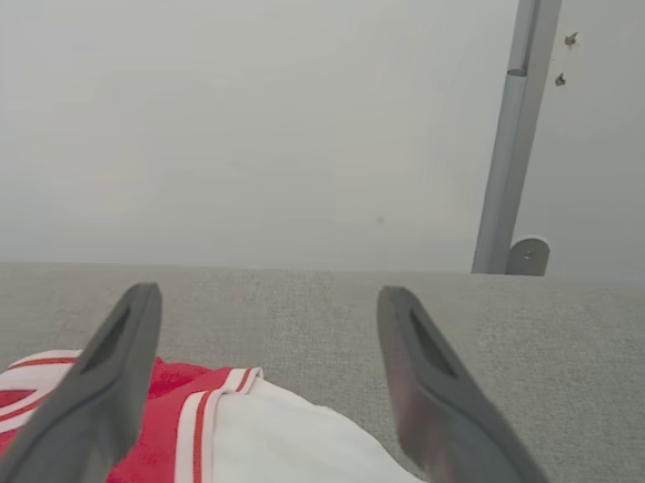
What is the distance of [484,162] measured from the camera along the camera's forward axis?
49.9 cm

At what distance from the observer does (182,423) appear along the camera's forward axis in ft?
0.835

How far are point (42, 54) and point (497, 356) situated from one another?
42.2cm

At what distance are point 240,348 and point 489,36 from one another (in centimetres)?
31.2

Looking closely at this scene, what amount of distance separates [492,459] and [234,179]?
1.481 feet

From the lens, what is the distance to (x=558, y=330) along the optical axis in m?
0.347

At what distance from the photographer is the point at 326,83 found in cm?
45.7

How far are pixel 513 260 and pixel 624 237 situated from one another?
4.51 inches

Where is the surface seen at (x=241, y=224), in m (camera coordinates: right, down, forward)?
(-0.079, -0.016, 0.530)

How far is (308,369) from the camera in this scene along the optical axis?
30.9 centimetres

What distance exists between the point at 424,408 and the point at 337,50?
403 millimetres

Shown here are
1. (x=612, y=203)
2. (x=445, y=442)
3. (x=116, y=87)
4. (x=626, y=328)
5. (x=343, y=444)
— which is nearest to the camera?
(x=445, y=442)

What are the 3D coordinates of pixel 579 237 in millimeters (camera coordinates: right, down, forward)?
(265, -6, 600)

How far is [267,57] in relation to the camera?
1.458 feet

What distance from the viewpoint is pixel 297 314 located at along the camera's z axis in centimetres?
34.8

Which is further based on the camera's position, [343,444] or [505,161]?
[505,161]

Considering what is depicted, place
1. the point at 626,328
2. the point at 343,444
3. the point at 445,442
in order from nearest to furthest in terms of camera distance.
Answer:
the point at 445,442, the point at 343,444, the point at 626,328

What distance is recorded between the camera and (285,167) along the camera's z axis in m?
0.497

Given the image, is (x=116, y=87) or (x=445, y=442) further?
(x=116, y=87)

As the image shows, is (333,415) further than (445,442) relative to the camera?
Yes

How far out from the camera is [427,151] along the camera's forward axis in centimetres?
49.1

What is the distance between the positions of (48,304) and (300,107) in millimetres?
256

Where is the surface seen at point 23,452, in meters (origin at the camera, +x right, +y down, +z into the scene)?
(-0.037, 0.026, 0.065)
